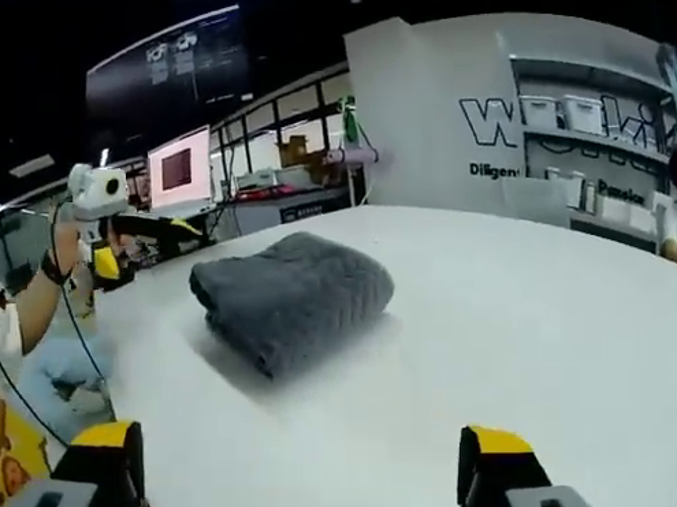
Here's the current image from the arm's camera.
Operator: i need the depth for the point at (443, 331)
Robot: 30.7cm
Operator: At what distance from the camera does the towel located at (290, 298) appear?
Robot: 27.0cm
Operator: Distance of the point at (276, 304) from the lens?
Robot: 26.2cm
Operator: How far away from the viewer does the point at (301, 96) sit?
Robot: 403.9cm
Operator: Is the point at (519, 256) nearer the camera than the point at (335, 126), or is it the reverse?
Robot: the point at (519, 256)
Operator: Camera-wise, the point at (178, 309) or the point at (302, 119), which is closer?
Robot: the point at (178, 309)
Operator: From the point at (443, 331), how far is the towel located at (290, 298)?
Robot: 17.7cm
Operator: Checking: how far is the point at (301, 96) from the point at (519, 256)?
Robot: 438.9cm
